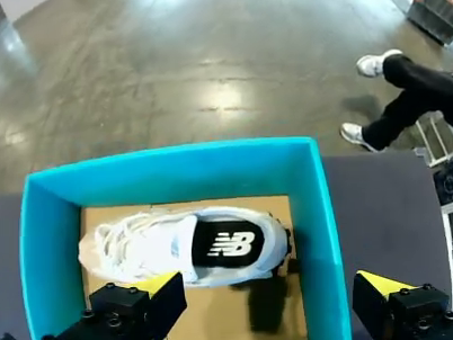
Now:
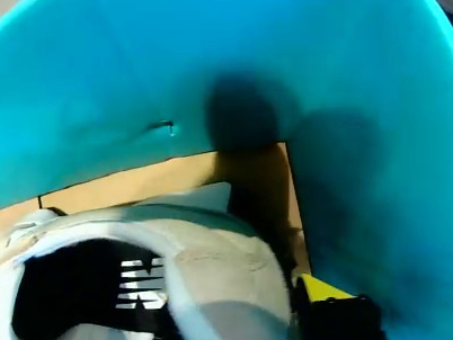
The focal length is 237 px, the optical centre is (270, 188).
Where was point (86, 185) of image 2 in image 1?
[187, 203]
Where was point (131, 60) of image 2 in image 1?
[245, 162]
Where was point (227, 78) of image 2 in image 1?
[268, 169]
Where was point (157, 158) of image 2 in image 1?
[230, 195]
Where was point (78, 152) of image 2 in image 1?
[203, 185]
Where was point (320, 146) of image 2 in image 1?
[298, 194]
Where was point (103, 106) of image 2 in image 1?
[228, 171]
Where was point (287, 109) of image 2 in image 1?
[287, 180]
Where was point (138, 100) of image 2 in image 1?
[240, 172]
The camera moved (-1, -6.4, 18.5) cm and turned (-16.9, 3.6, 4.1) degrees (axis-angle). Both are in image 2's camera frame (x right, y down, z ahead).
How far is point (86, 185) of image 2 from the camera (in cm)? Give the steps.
Same point in image 1: (187, 203)
Lens distortion: too large to triangulate
Depth by eye ≈ 13.7 cm
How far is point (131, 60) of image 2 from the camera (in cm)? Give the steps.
Same point in image 1: (245, 162)
Lens distortion: too large to triangulate
Depth by eye ≈ 5.0 cm
